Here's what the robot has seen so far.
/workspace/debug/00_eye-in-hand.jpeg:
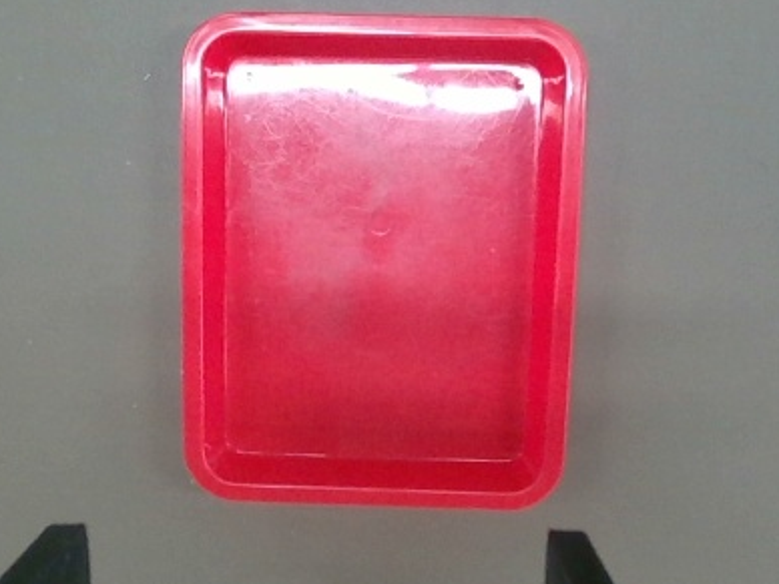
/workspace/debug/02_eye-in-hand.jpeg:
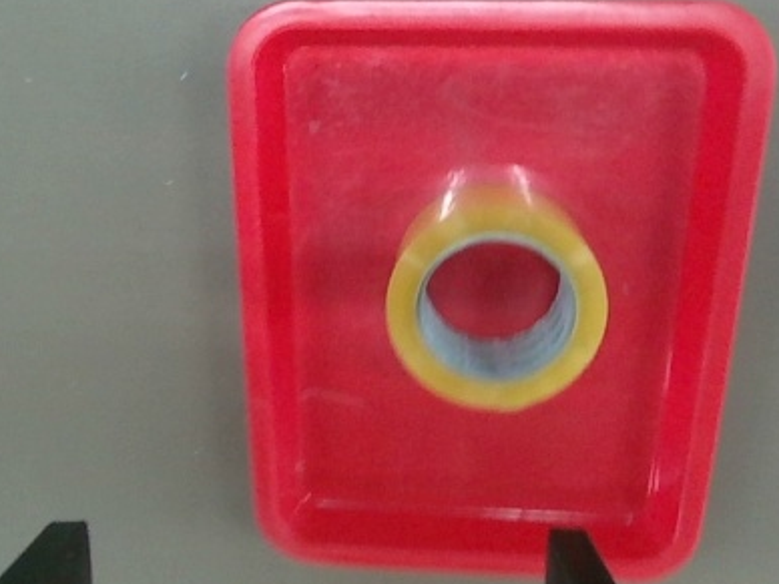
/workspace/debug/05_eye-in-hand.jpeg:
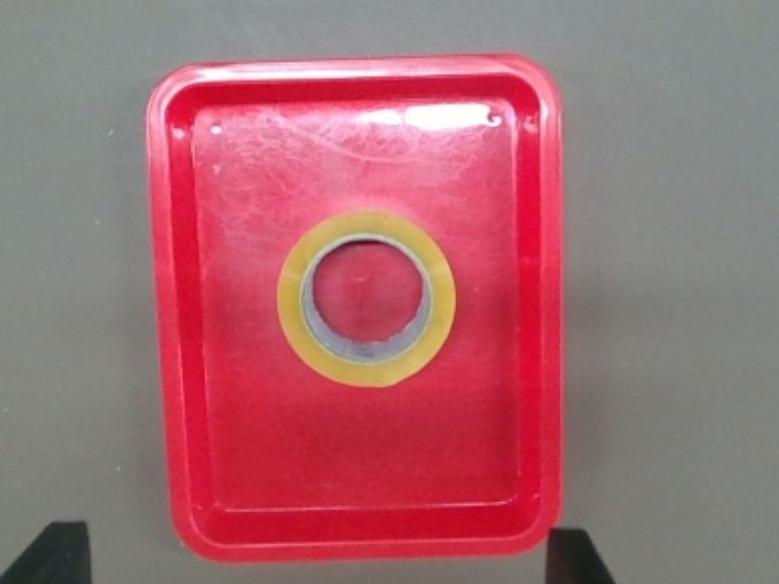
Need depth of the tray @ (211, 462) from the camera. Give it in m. Roughly 0.55m
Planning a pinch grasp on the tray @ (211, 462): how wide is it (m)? Roughly 0.26m
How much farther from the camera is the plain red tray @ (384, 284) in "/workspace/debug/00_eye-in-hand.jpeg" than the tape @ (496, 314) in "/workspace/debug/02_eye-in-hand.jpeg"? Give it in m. 0.10m
